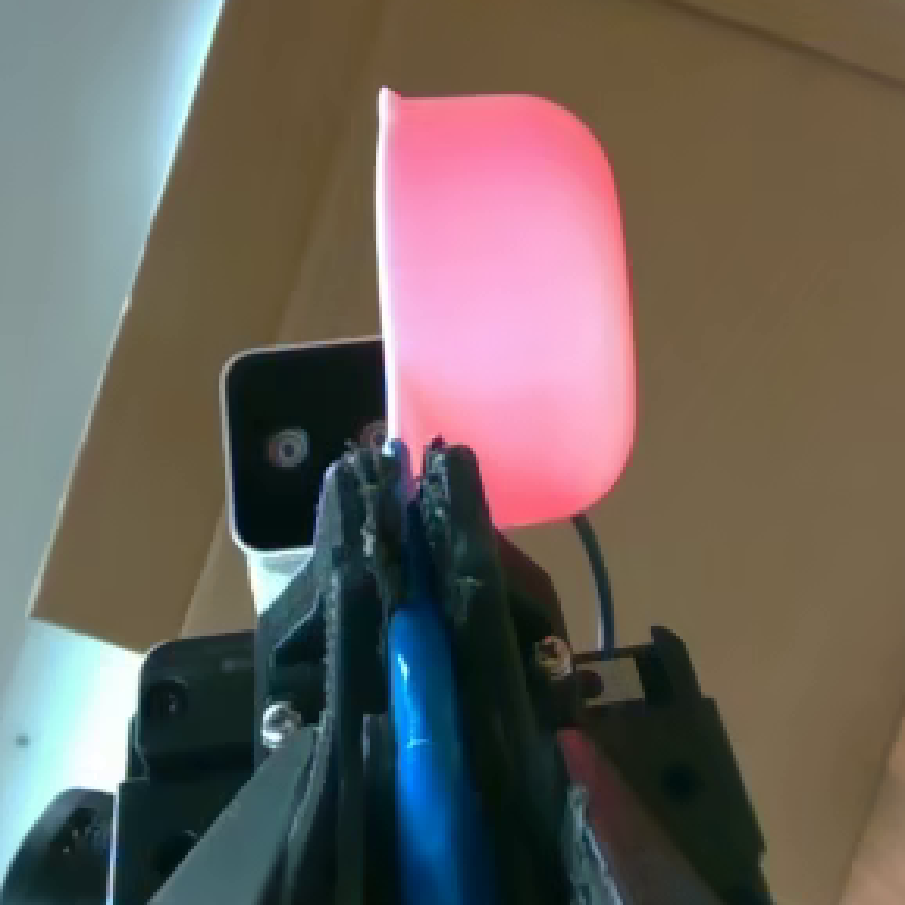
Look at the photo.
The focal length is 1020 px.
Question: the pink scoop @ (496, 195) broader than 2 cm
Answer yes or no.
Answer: Yes

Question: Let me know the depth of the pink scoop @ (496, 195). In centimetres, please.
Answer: 13.6 cm

